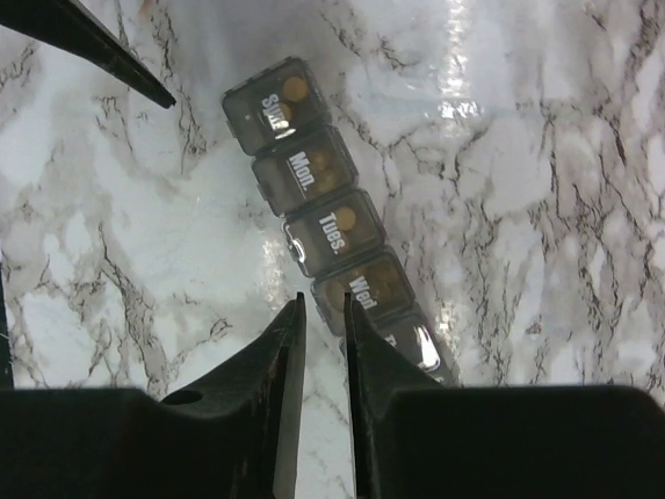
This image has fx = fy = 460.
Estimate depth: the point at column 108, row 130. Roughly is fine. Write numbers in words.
Nine inches
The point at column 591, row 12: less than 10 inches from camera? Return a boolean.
True
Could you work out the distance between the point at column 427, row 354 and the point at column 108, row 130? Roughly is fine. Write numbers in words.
Seven inches
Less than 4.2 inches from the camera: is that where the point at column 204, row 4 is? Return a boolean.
False
